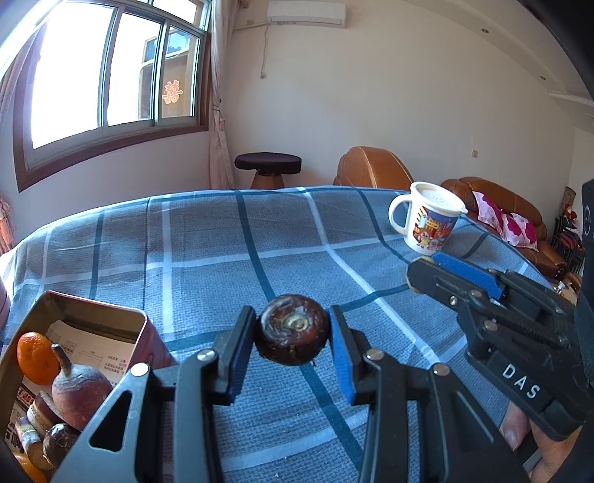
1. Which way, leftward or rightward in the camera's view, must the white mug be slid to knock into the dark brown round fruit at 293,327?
leftward
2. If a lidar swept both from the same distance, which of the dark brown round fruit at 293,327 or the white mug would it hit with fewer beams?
the dark brown round fruit
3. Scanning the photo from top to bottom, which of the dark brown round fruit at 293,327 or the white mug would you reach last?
the dark brown round fruit
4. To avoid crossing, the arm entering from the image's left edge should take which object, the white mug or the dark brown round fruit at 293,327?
the dark brown round fruit
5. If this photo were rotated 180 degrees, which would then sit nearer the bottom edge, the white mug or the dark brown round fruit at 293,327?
the white mug
